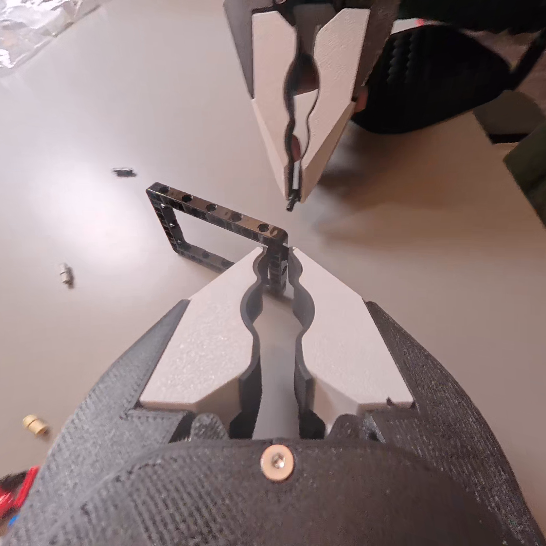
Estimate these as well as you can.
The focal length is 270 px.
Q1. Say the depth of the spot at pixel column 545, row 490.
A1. The spot at pixel column 545, row 490 sits about 12.9 cm away.

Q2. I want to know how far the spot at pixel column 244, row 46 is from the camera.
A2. Around 16.0 cm.

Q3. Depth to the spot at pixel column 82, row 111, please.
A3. The depth is 28.7 cm.

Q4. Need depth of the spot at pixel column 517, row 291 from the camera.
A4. I'd estimate 17.7 cm.

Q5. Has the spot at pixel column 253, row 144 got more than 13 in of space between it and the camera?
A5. No.

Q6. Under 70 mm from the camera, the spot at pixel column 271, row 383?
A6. No.

